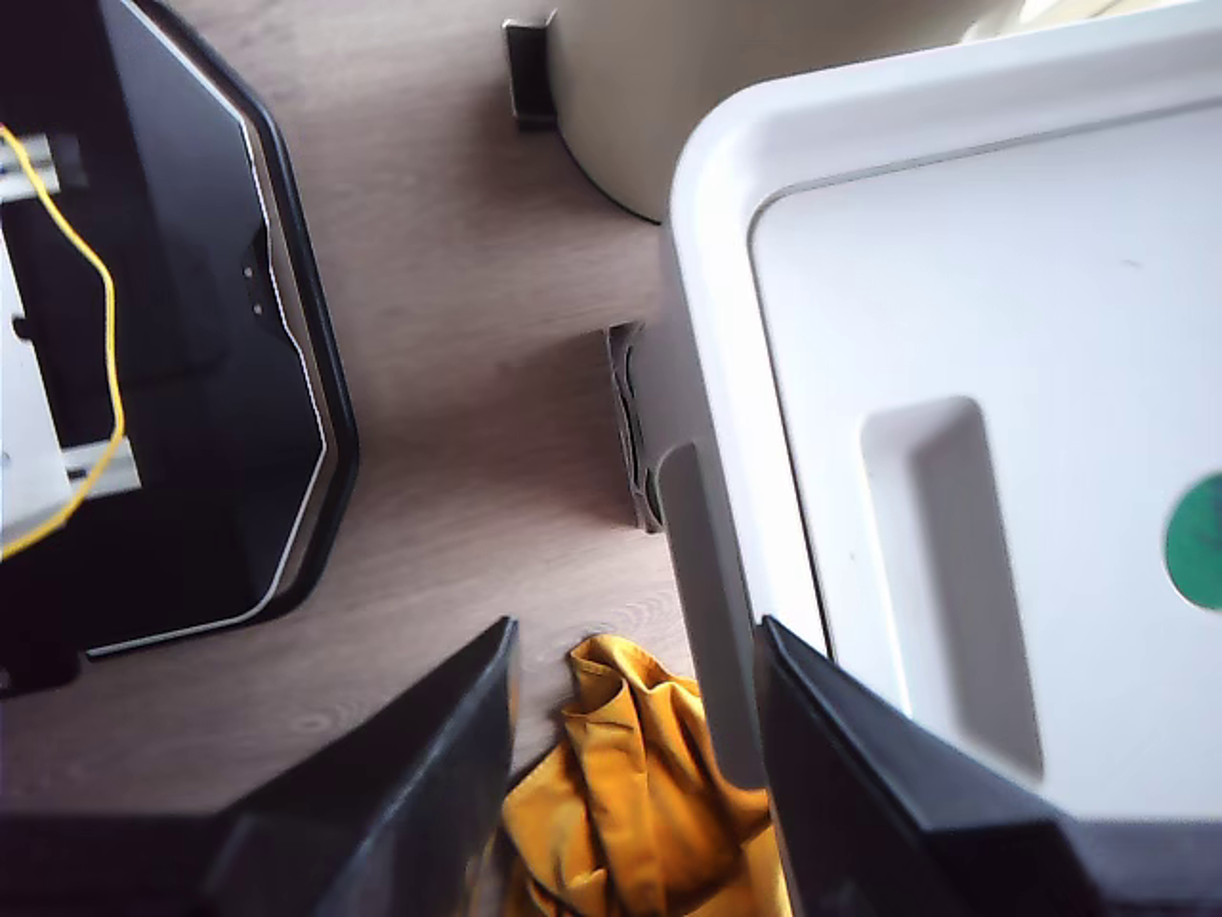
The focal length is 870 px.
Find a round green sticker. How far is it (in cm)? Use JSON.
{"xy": [1194, 533], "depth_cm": 22.1}
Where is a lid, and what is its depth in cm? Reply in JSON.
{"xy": [982, 224], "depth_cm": 21.0}
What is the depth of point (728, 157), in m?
0.190
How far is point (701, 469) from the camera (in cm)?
21.5
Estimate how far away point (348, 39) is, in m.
0.822
